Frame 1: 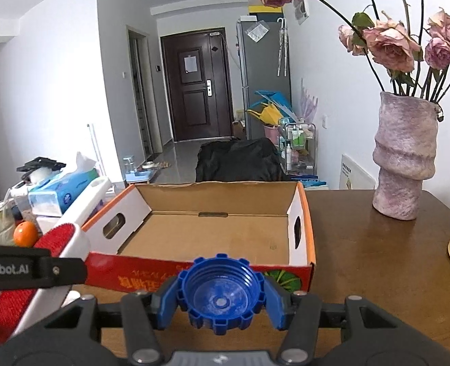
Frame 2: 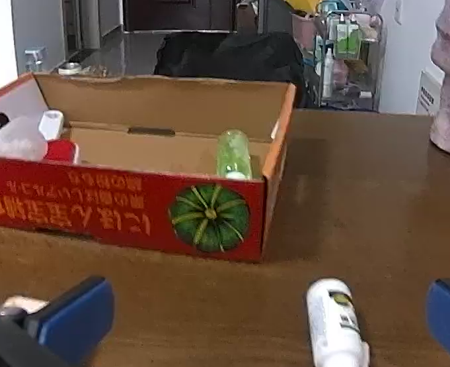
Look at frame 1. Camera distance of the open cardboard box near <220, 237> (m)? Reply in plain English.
It's roughly 0.4 metres from the lens.
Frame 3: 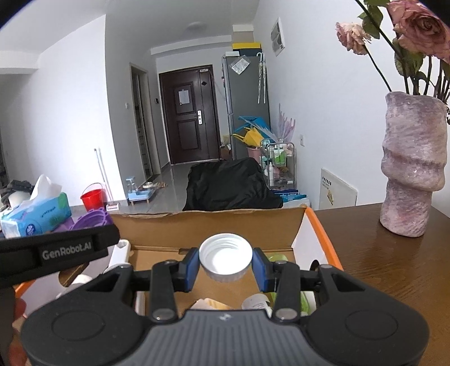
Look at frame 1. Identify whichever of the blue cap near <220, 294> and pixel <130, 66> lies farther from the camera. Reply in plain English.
Pixel <130, 66> lies farther out.
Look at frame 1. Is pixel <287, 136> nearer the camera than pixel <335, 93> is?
no
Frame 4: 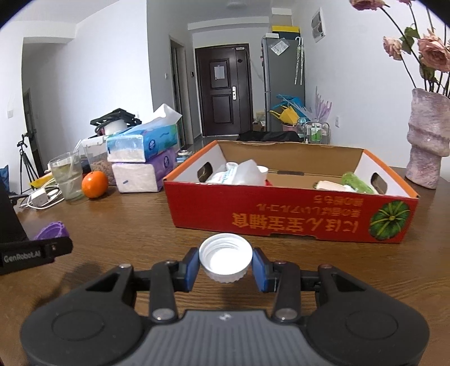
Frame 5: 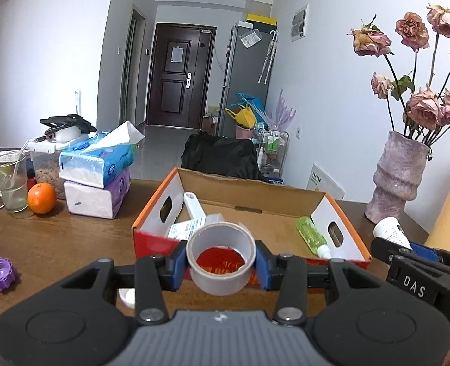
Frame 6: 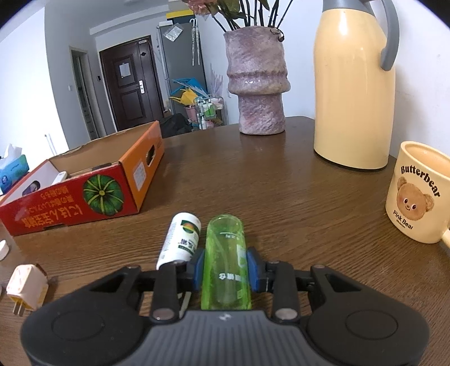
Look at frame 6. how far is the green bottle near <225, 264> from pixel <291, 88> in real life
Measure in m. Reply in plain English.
Roughly 0.8 metres in a straight line.
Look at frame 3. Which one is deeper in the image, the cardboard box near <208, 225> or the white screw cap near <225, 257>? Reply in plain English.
It would be the cardboard box.
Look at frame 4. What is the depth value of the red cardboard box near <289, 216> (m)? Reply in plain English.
I'd say 0.2 metres.
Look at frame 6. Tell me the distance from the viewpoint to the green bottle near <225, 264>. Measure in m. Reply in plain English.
Maybe 0.1 metres.
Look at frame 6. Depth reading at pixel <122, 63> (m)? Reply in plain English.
Roughly 3.4 metres from the viewpoint.
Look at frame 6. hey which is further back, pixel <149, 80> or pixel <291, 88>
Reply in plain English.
Pixel <149, 80> sits farther back.
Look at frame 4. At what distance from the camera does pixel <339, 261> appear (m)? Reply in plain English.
Somewhere near 0.2 metres.
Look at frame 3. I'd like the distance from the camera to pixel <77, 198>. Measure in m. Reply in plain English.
About 2.5 metres from the camera.
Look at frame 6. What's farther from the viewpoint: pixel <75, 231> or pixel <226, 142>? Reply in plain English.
Pixel <226, 142> is the more distant one.
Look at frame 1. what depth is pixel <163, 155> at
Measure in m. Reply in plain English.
It's roughly 4.0 metres from the lens.
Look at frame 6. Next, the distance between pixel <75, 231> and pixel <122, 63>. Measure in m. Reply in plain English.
My estimate is 4.8 metres.
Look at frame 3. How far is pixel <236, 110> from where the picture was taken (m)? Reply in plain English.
The camera is 2.6 metres from pixel <236, 110>.
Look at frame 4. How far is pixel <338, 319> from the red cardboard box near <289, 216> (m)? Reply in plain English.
They're about 0.2 metres apart.
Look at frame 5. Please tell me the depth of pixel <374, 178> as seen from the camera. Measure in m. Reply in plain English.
Approximately 0.5 metres.
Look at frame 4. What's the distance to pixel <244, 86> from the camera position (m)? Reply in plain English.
It's roughly 4.1 metres from the lens.
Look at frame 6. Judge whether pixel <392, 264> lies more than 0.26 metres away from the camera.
no
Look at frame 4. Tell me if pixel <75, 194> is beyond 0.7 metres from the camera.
no
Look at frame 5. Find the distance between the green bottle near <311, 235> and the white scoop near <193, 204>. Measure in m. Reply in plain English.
Looks like 0.2 metres.
